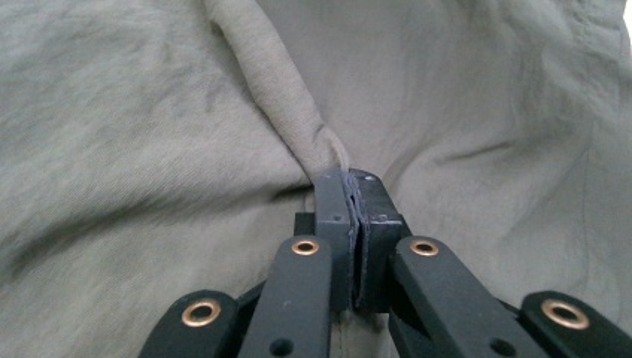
I need the actual distance from the spot at (310, 261) to the fabric at (298, 105), not the on-screen one. A rough figure will do.
=> About 3 inches.
Say whether the fabric at (298, 105) is located less than 9.6 inches from the camera that shot this. (yes/no)
=> Yes.
Give me the range from the camera to the spot at (310, 261). A rough figure will do.
=> About 3 inches.
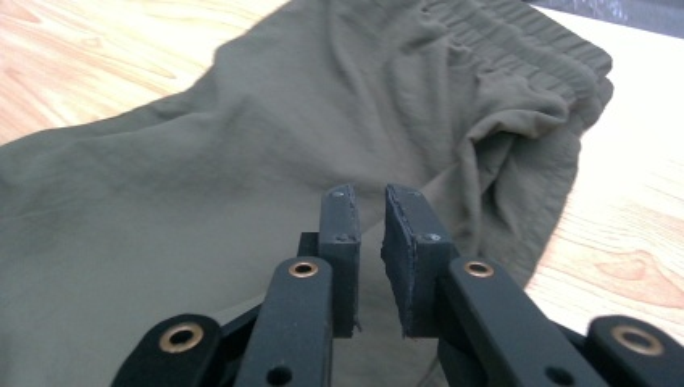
I need the actual distance from the fabric at (202, 186) to the spot at (563, 83), not the on-screen one. A rough figure will do.
=> About 9 inches.
Say whether the fabric at (202, 186) is located less than 18 inches from the camera that shot this. (yes/no)
=> Yes.
Give me the range from the camera to the elastic waistband at (515, 41). A rough figure will do.
=> About 9 inches.
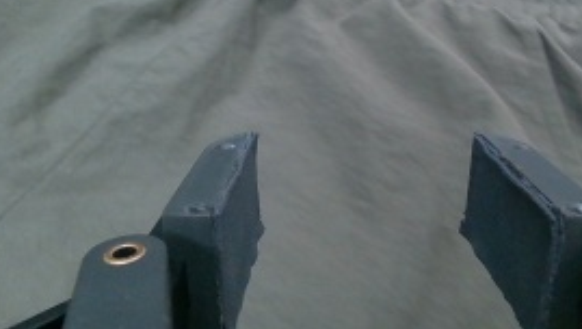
I need the actual distance from the spot at (522, 109) to the spot at (323, 221), not the on-screen one. A rough figure will do.
=> About 4 inches.
Say whether the spot at (351, 141) is located less than 4 inches from the camera that shot this. (yes/no)
=> No.
Give me the range from the camera to the spot at (323, 221). A rough figure will do.
=> About 7 inches.
